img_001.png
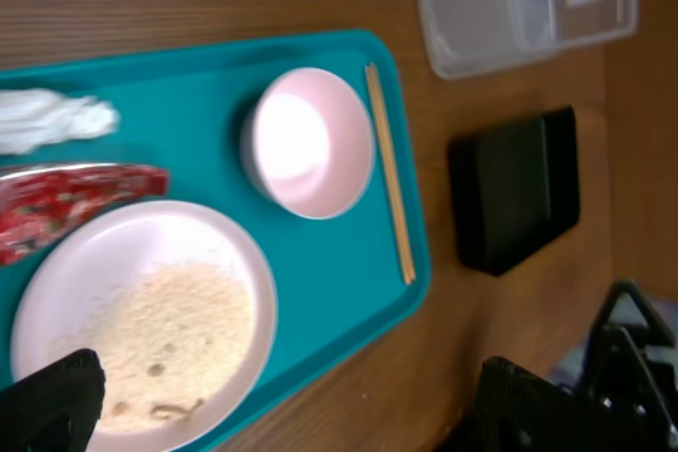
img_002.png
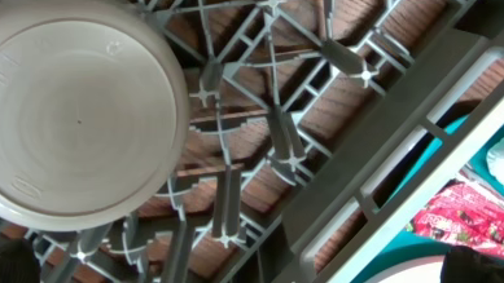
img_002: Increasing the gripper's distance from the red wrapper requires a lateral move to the left.
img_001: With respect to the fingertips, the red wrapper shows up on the left side of the frame.
